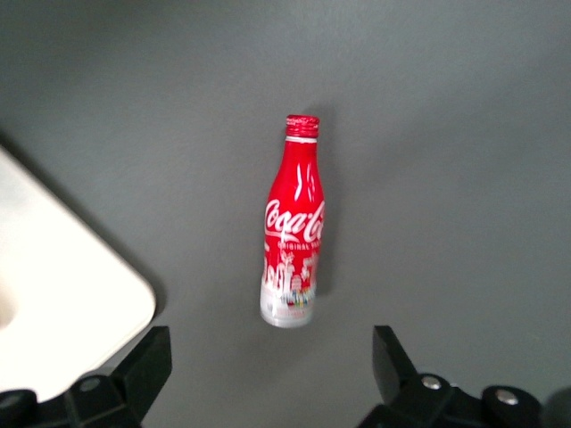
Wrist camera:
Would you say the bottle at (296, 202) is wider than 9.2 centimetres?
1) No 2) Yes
1
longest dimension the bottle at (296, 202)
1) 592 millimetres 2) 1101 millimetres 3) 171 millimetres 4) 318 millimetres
3
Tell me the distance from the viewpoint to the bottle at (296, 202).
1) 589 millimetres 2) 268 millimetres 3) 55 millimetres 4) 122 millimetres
2
